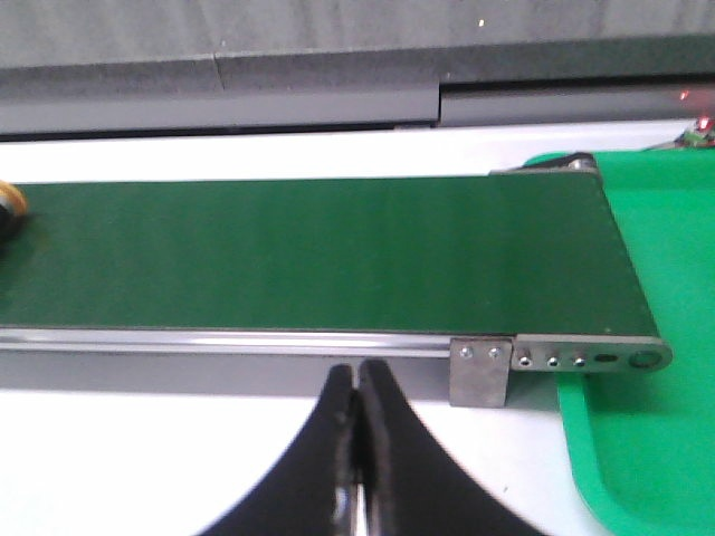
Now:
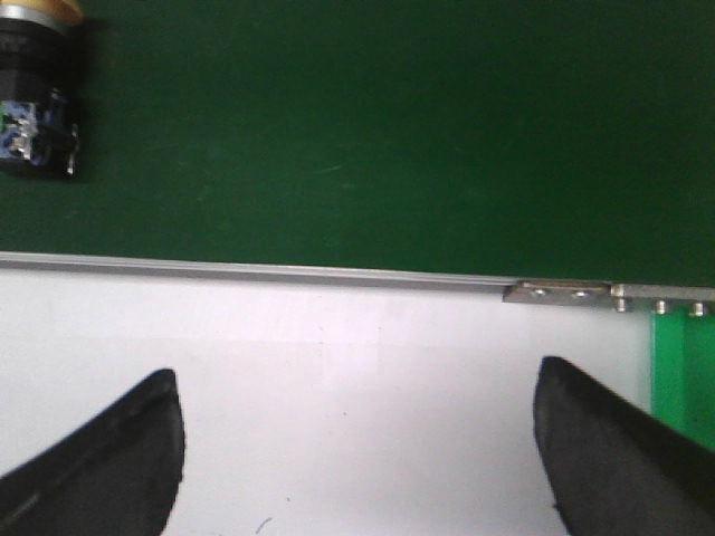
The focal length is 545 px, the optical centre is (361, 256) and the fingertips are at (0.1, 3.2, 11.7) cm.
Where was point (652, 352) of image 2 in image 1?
[564, 433]
